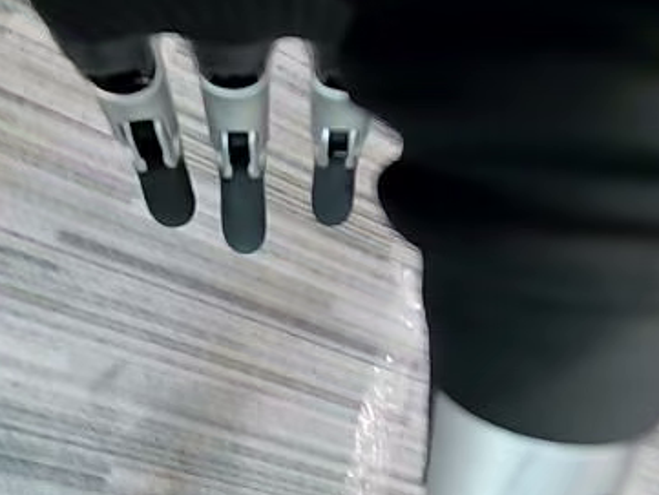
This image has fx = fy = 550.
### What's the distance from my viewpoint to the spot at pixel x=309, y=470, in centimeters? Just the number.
56.9

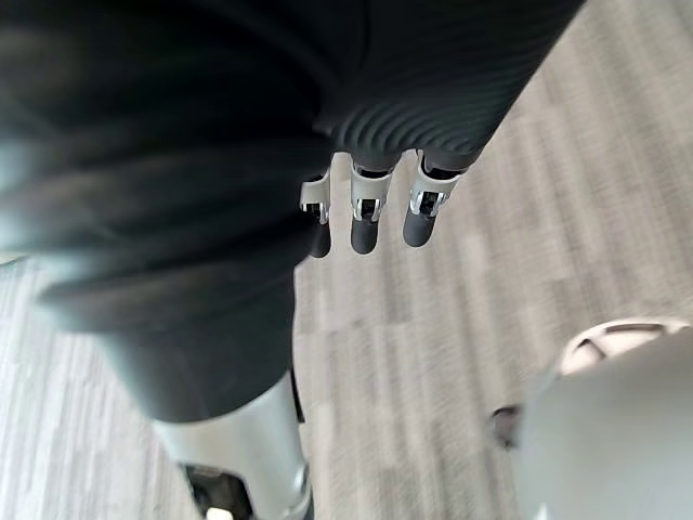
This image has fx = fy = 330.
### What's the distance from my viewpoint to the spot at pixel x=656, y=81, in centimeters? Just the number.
56.5

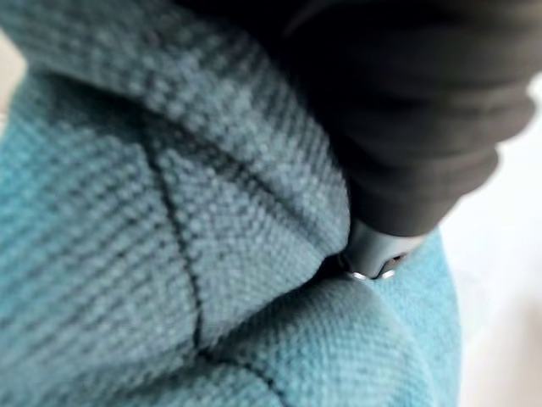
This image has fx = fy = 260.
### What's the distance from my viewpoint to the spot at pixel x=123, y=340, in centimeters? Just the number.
6.1

